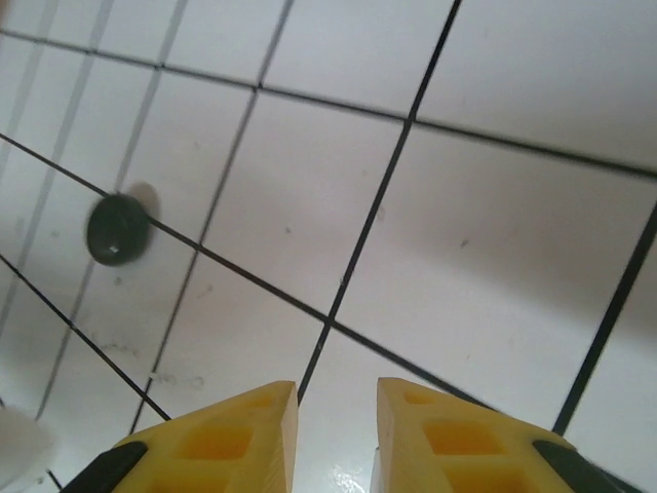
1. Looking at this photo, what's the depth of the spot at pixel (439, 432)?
approximately 6.9 cm
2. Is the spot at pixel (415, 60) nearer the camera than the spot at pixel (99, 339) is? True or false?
true
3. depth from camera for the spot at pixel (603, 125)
approximately 14.6 cm
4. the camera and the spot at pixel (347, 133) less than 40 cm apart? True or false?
true
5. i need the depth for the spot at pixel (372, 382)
approximately 17.8 cm
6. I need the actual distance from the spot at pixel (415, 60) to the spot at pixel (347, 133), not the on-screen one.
approximately 4.5 cm
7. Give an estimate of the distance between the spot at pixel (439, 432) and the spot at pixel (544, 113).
approximately 13.8 cm
